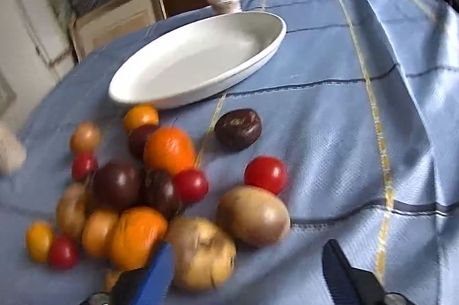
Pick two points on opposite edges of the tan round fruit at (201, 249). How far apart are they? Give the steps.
Physical span: about 4.3 cm
Opposite edges: (194, 217), (210, 288)
Span in the image = sqrt((210 - 194)^2 + (288 - 217)^2) = 73 px
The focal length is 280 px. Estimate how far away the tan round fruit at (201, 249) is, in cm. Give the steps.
Distance = focal length * physical span / span in the image = 280 * 4.3 / 73 = 16.5 cm
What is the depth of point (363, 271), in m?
0.09
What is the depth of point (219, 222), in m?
0.17
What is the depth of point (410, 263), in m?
0.14
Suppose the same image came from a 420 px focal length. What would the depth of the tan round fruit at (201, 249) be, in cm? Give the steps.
Distance = focal length * physical span / span in the image = 420 * 4.3 / 73 = 24.7 cm
